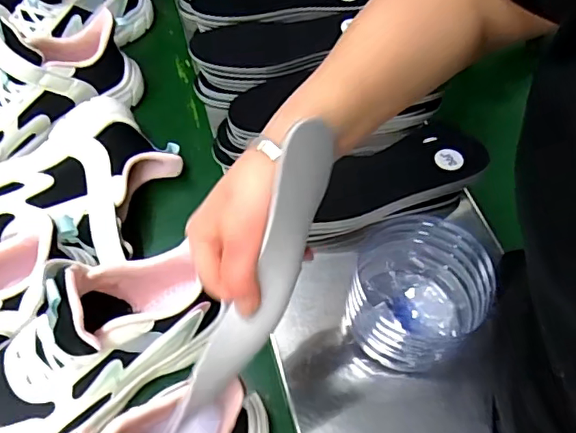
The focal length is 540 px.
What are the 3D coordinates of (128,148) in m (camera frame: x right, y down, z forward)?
(-0.170, -0.072, 0.557)

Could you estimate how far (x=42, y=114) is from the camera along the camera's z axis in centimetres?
58.5

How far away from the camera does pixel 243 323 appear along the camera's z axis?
12.67 inches

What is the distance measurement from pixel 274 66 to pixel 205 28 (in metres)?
0.104

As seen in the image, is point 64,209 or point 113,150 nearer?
point 64,209

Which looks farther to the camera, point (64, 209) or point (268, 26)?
point (268, 26)

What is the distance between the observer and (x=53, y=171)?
512 millimetres

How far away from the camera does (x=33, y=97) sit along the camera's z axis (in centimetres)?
56.6

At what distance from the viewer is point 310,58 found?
60.9cm

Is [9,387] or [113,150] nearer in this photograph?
[9,387]

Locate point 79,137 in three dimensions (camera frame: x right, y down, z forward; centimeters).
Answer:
(-21.4, -8.1, 53.5)

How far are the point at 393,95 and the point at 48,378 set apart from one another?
0.332 m

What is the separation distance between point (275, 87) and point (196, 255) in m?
0.323

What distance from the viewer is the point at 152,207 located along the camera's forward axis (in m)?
0.607

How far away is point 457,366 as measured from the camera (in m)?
0.468

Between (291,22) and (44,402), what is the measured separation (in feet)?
1.588

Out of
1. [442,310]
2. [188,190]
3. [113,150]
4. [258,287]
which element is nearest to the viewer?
[258,287]

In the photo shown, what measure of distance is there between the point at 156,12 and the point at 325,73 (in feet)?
1.844

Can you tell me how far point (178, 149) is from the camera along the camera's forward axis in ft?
1.935

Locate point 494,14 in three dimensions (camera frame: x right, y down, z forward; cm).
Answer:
(12.5, -12.3, 33.5)

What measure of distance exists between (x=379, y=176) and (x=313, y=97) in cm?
22.1

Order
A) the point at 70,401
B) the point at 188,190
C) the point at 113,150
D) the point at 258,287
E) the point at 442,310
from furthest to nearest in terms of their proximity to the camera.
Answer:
the point at 188,190
the point at 113,150
the point at 442,310
the point at 70,401
the point at 258,287

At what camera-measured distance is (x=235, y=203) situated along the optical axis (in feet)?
0.999
